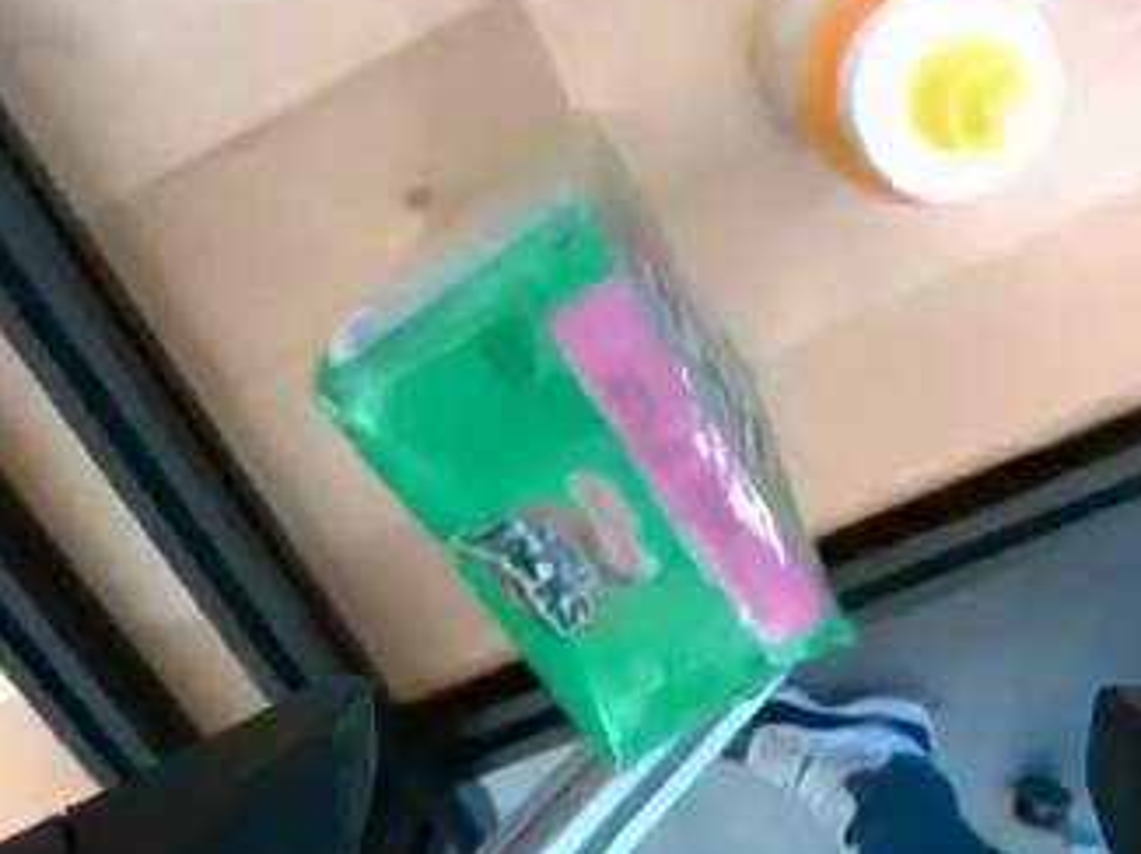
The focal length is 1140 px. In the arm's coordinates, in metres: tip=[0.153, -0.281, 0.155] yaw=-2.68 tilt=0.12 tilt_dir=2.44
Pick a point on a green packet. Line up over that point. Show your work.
Green packet: pixel (537, 397)
Going straight down, the gripper lands at: (687, 543)
Offset right in the image ≈ -0.018 m
Offset up in the image ≈ 0.020 m
Image right, in the arm's axes = (cos(yaw), sin(yaw)) = (cos(-2.68), sin(-2.68)) = (-0.895, -0.445)
Image up, in the arm's axes = (-sin(yaw), cos(yaw)) = (0.445, -0.895)
Move = offset right × image right + offset up × image up = -0.018 × (-0.895, -0.445) + 0.020 × (0.445, -0.895) = (0.025, -0.010) m
Target = tip + move = (0.153, -0.281) + (0.025, -0.010) = (0.178, -0.291) m
Distance to move = √(0.025² + (-0.010)²) = 0.027 m
Lined up to begin with (within 0.02 m)? 0.027 ≥ 0.02, so no
